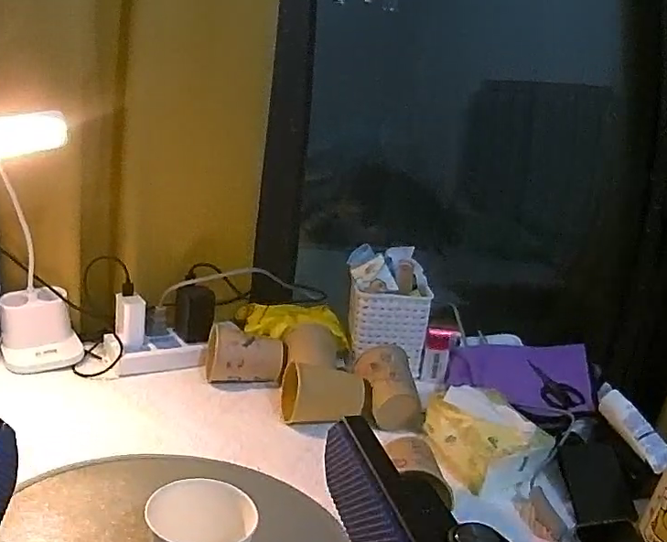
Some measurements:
(1) What depth does the camera see the point at (134, 129) at (millimeters)? Number only.
Solution: 646
(2) Can the camera see the lit desk lamp right now?
Solution: yes
